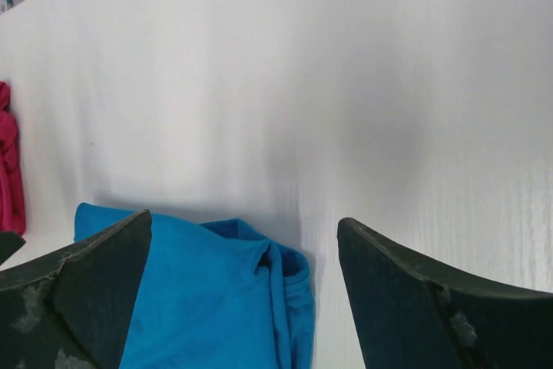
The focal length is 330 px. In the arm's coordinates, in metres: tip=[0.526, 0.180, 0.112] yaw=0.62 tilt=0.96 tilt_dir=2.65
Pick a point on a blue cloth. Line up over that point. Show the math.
Blue cloth: at (223, 315)
Going straight down, the gripper lands at: (316, 204)
Offset right in the picture ≈ -0.061 m
Offset up in the picture ≈ -0.083 m
Picture right, in the arm's axes = (cos(yaw), sin(yaw)) = (cos(0.62), sin(0.62)) = (0.814, 0.581)
Picture up, in the arm's axes = (-sin(yaw), cos(yaw)) = (-0.581, 0.814)
Move = offset right × picture right + offset up × picture up = -0.061 × (0.814, 0.581) + (-0.083) × (-0.581, 0.814) = (-0.001, -0.103) m
New position = tip + move = (0.526, 0.180) + (-0.001, -0.103) = (0.525, 0.077) m
Distance to move = √((-0.001)² + (-0.103)²) = 0.103 m
Lined up before the move (within 0.02 m)? 0.103 ≥ 0.02, so no
